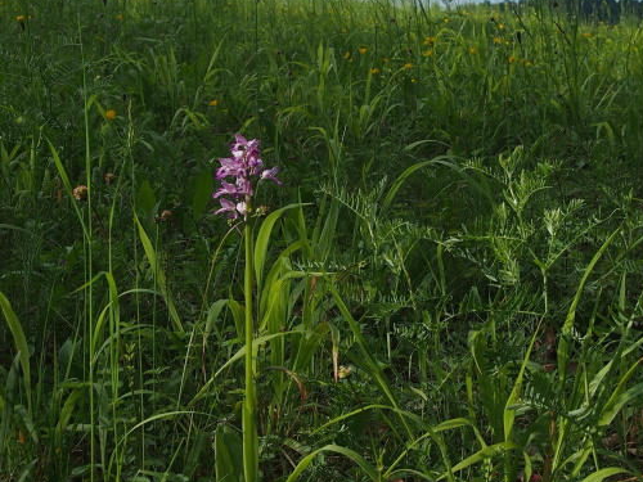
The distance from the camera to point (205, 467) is 91 centimeters.
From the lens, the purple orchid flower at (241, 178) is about 79 centimeters away.
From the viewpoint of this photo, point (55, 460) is 89 centimeters away.
